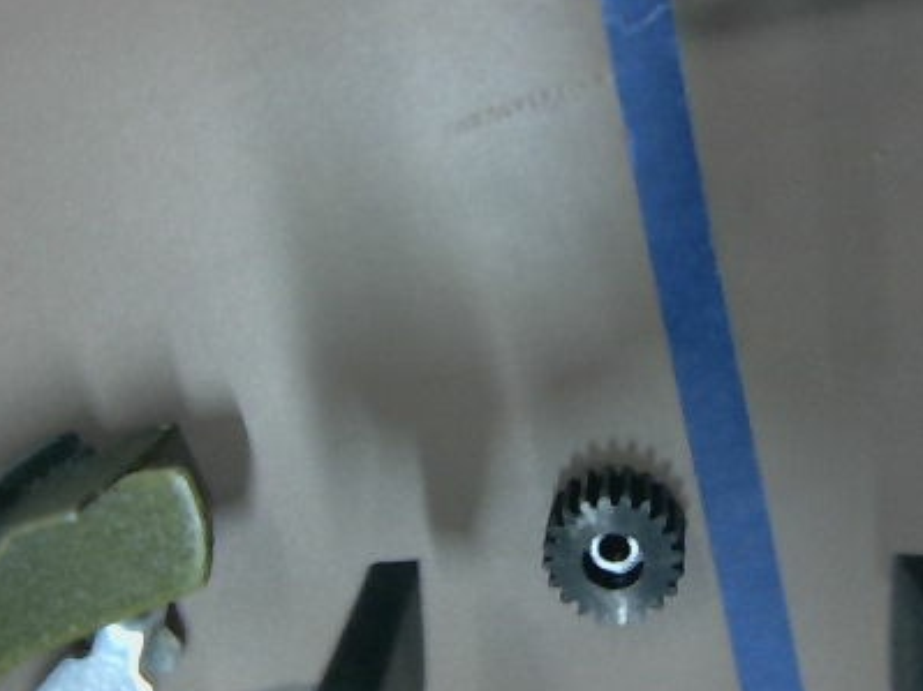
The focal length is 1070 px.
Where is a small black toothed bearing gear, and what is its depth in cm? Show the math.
Position in the image: (614, 539)
Edge pixels: (614, 467), (614, 622)
Span in the image = 622 − 467 = 155 px
Actual span ≈ 2.3 cm
Depth = focal length × actual span / span in the image = 1070 × 2.3 / 155 = 15.9 cm
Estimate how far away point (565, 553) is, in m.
0.16
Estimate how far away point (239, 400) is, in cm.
17.2
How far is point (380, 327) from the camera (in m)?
0.17
